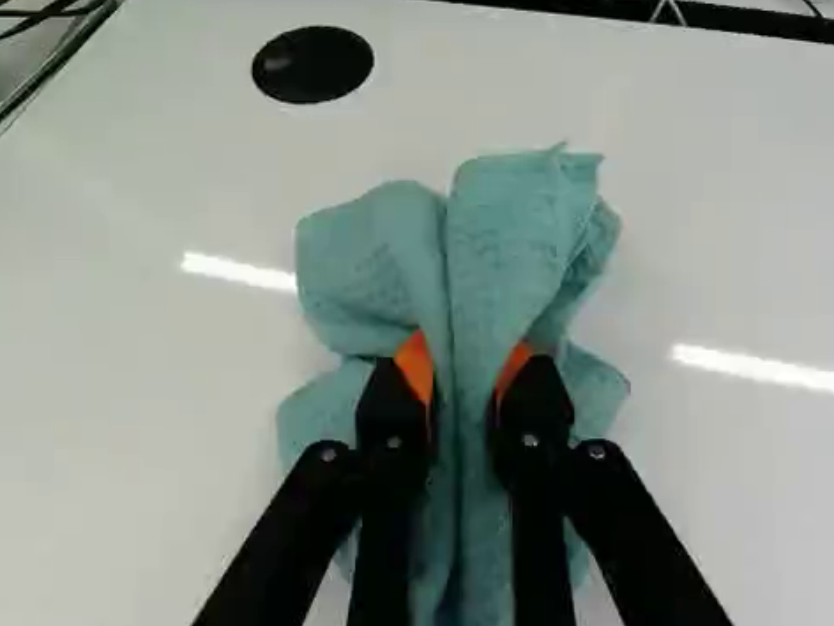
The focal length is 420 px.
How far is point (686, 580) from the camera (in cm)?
8.9
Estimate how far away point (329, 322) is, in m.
0.192
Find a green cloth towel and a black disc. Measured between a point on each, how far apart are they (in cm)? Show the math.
Green cloth towel: at (492, 266), depth ≈ 15.9 cm
Black disc: at (311, 64), depth ≈ 30.5 cm
Gap in the image plane ≈ 19.1 cm
Depth gap = 30.5 - 15.9 = 14.6 cm
Distance = sqrt(gap in the image plane^2 + depth gap^2) = sqrt(19.1^2 + 14.6^2) = 24.0 cm
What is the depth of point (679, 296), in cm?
22.2
